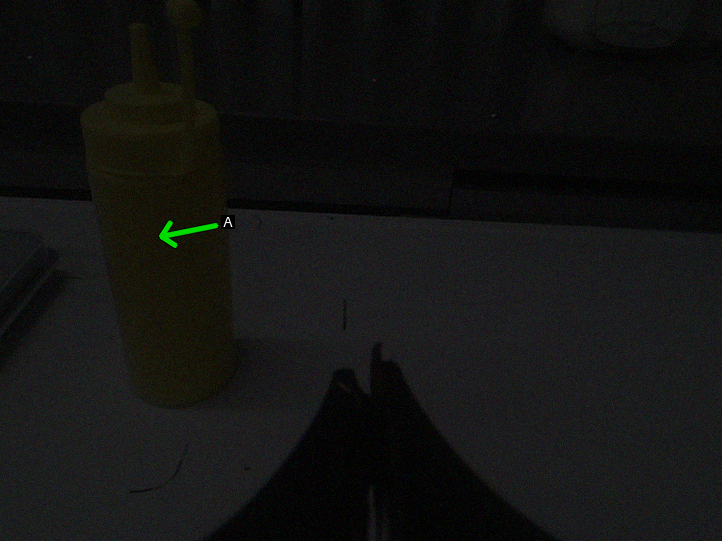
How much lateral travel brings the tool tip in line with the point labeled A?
9.5 cm to the left

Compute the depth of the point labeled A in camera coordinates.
26.0 cm

